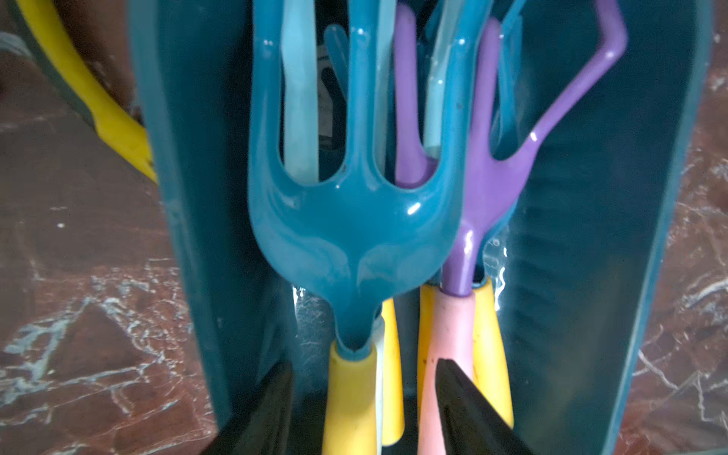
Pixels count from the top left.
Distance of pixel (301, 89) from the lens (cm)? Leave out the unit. 8.3
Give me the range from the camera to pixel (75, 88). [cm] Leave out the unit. 9.4
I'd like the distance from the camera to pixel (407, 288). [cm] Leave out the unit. 8.7
